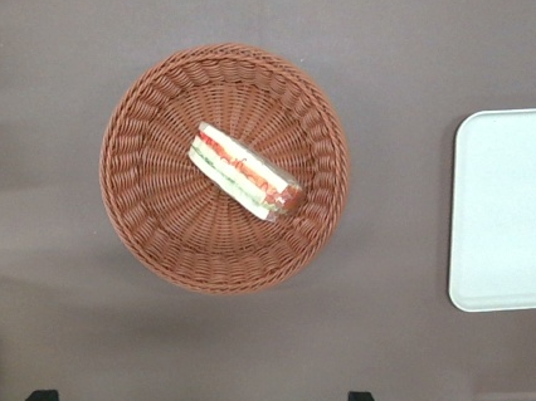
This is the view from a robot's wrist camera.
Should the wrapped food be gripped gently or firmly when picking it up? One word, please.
Gently

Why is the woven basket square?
The woven basket is actually round, not square.

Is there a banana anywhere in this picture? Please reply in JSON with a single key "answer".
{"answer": "no"}

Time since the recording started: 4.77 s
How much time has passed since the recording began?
4.77 s

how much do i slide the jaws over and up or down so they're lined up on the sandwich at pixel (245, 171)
1.7cm right and 6.7cm up.

